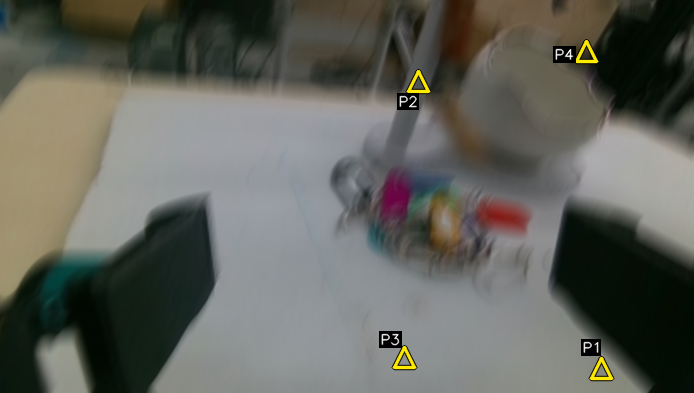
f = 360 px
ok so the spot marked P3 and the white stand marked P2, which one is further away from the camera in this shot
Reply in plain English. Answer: The white stand marked P2 lies farther out.
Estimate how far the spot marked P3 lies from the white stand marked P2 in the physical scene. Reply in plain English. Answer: Around 207 mm.
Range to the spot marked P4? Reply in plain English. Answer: Maybe 3060 mm.
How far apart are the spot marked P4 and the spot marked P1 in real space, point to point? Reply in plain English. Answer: About 3708 mm, straight-line.
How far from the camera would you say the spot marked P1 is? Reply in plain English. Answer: 202 mm from the camera.
